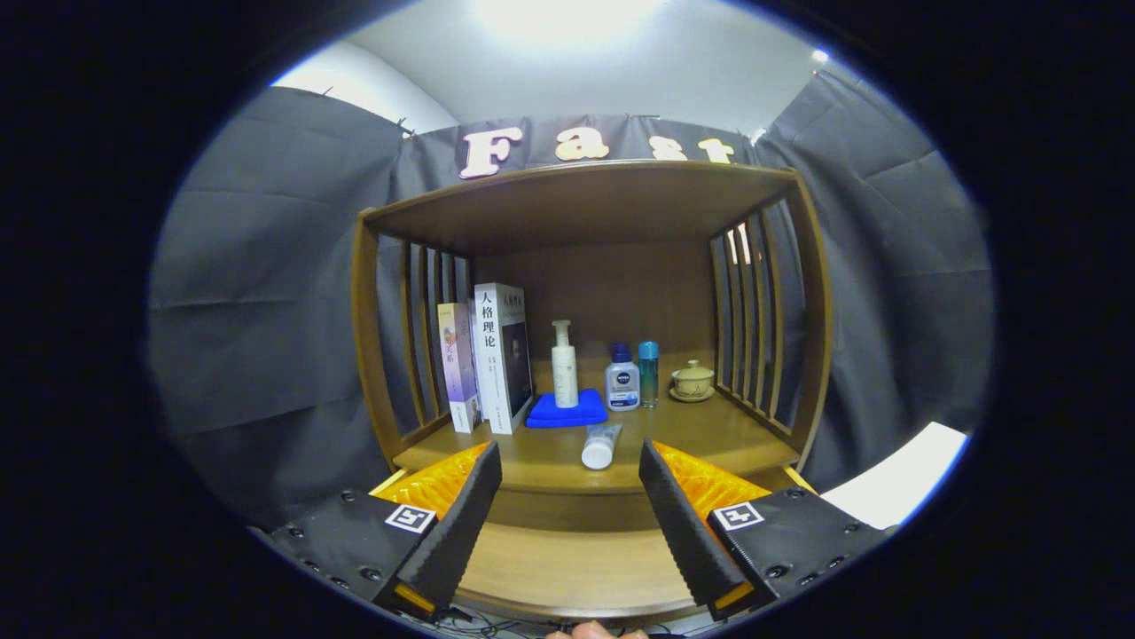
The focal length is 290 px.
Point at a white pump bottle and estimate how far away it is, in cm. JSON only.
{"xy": [565, 384], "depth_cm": 50.5}
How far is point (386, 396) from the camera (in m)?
0.320
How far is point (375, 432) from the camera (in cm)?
29.5
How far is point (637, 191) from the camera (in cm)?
30.1
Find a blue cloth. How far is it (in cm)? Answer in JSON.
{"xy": [589, 414], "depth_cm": 45.8}
